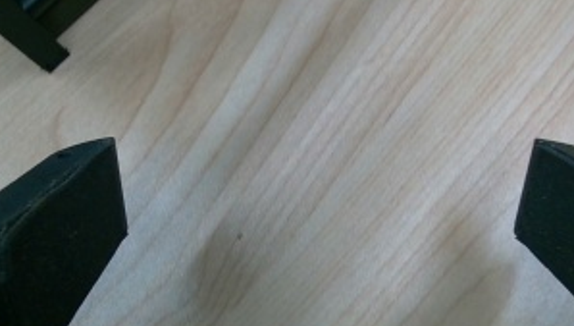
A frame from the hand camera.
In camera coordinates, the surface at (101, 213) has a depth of 3.2 in.
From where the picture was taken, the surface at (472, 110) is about 4.8 in away.
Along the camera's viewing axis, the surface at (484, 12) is 5.2 in out.
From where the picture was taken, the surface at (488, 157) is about 4.6 in away.
